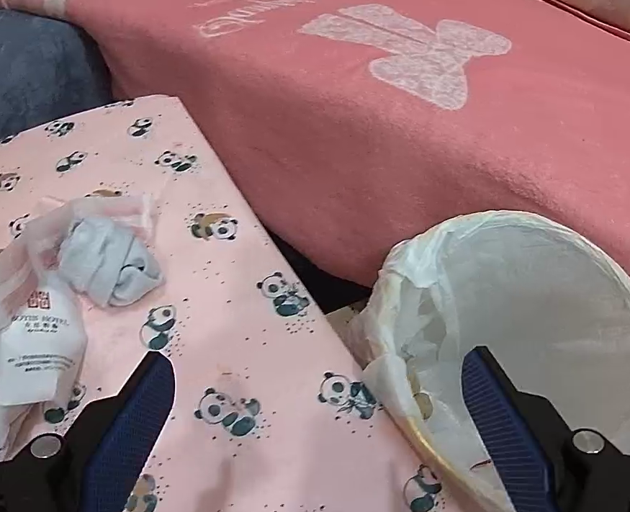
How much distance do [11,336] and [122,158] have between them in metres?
0.205

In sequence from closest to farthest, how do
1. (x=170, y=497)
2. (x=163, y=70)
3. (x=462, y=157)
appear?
1. (x=170, y=497)
2. (x=462, y=157)
3. (x=163, y=70)

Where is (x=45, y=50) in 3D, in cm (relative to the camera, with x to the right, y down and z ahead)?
(-43.2, -32.2, 55.7)

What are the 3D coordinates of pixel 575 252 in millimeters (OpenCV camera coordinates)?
(227, -1, 339)

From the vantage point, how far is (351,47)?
1.436 ft

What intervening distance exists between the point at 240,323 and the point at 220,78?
12.28 inches

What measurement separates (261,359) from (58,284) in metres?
0.142

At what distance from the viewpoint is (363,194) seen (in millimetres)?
447

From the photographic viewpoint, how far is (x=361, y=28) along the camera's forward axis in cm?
49.0

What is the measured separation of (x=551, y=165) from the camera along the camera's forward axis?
1.176 ft

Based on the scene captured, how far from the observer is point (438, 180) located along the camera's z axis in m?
0.393

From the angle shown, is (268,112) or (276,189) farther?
(276,189)

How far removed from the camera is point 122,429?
8.5 centimetres

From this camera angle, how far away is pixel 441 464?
0.215m

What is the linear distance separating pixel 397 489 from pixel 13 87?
2.318ft

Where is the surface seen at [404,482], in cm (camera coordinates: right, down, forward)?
(4.9, 12.5, 21.9)

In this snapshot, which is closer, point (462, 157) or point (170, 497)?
point (170, 497)

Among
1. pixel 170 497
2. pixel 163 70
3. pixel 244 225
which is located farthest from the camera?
pixel 163 70

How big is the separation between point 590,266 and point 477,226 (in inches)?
4.59

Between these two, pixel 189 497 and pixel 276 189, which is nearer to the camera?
pixel 189 497

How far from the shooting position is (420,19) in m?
0.538

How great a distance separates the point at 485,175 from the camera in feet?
1.207

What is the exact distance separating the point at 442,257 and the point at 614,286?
0.162m
